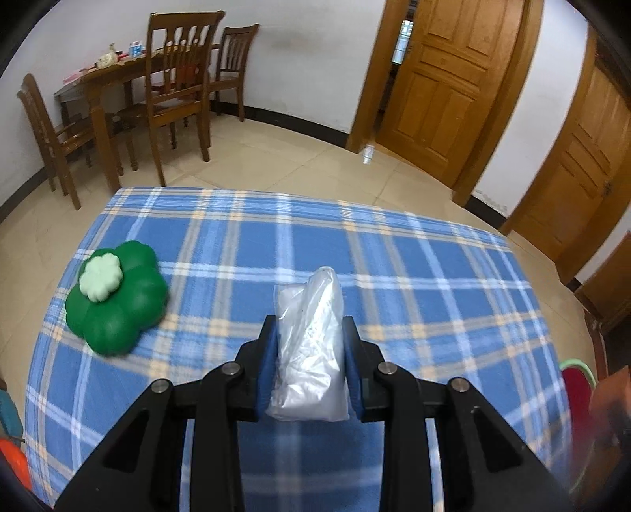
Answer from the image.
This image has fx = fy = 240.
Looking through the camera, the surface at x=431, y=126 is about 1.52 m away.
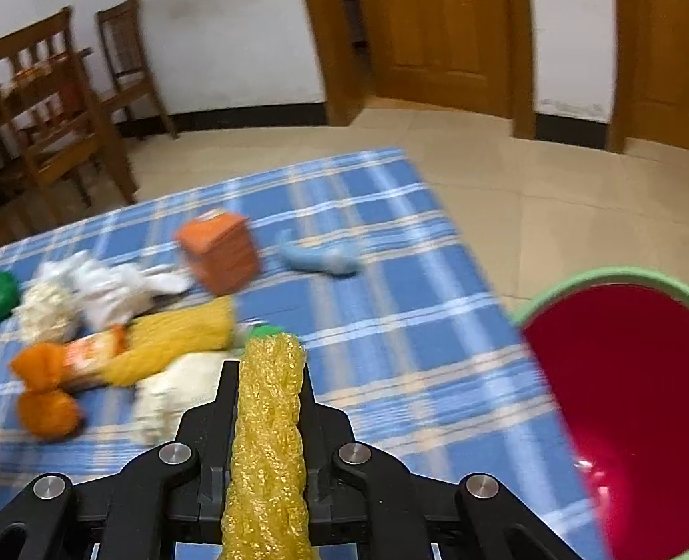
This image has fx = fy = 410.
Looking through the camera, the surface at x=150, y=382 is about 0.20 m away.
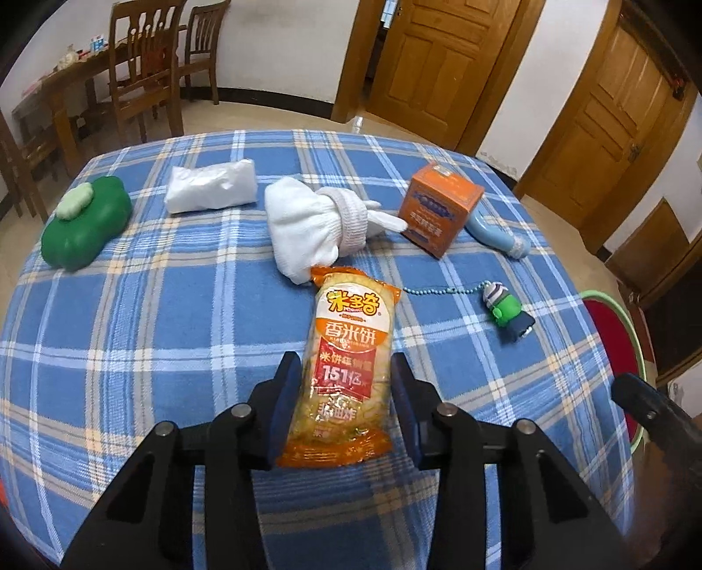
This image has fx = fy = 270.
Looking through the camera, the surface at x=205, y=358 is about 0.12 m away.
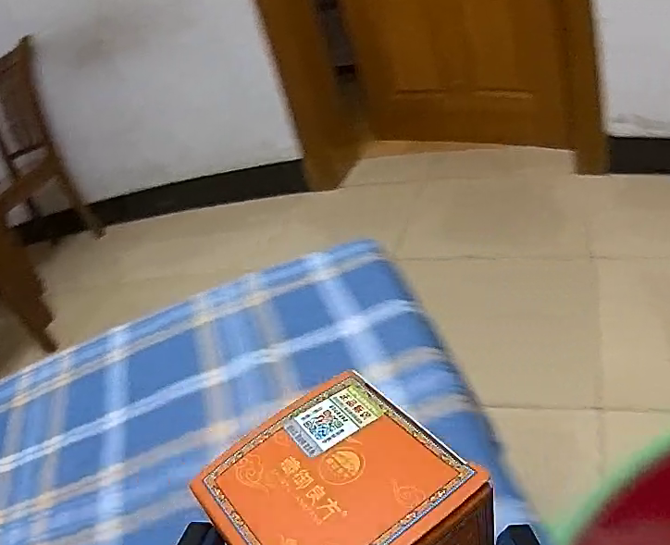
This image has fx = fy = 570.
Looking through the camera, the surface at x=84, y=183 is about 2.27 m away.
